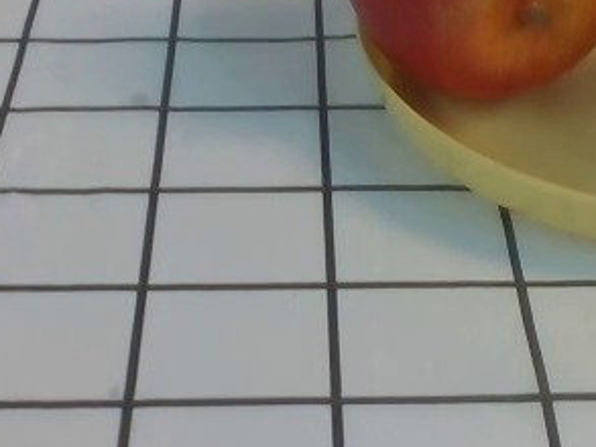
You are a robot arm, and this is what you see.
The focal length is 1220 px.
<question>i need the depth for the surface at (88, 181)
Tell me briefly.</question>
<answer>Roughly 35.2 cm from the viewpoint.</answer>
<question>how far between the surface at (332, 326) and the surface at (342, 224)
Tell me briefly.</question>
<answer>Straight line: 4.0 cm.</answer>
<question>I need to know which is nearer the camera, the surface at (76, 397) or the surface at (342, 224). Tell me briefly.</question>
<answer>It's the surface at (76, 397).</answer>
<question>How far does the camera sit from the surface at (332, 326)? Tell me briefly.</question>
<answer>Close to 30.4 cm.</answer>
